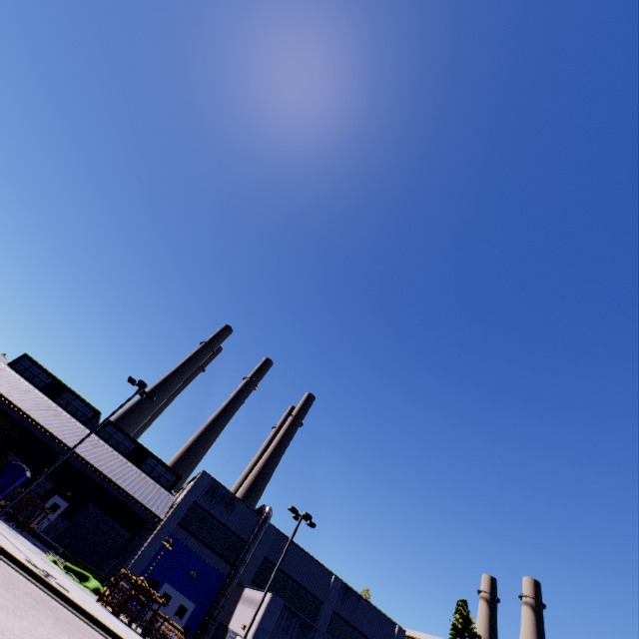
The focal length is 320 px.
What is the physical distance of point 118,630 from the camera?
14.7 m

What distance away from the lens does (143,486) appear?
30734 mm

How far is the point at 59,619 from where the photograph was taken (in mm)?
11398

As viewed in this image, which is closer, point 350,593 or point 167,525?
point 167,525

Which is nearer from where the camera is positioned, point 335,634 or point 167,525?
point 167,525

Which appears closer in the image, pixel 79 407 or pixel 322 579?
pixel 322 579

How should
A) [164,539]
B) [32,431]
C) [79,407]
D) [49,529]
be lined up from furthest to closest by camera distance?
[79,407]
[32,431]
[49,529]
[164,539]

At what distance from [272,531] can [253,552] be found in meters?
2.24

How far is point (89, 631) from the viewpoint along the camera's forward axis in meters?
12.7

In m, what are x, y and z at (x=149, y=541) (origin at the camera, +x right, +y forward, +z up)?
(-13.49, 25.31, -17.60)

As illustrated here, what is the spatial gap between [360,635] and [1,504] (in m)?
32.6

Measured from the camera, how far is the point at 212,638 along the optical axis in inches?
942

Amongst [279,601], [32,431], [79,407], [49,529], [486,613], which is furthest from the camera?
[486,613]

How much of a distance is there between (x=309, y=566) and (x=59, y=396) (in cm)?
3236

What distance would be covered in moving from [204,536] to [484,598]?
172 feet

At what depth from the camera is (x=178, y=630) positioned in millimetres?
18391

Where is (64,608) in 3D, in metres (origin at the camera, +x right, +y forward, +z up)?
(-10.57, 13.23, -11.97)

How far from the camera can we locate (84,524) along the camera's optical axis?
29.7 meters

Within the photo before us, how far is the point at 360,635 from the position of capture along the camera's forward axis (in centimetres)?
2903

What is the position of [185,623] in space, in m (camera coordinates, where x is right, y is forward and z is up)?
(-10.12, 24.08, -22.91)

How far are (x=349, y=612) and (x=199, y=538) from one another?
15.8 metres

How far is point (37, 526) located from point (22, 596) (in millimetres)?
24271

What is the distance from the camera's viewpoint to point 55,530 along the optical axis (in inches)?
1118
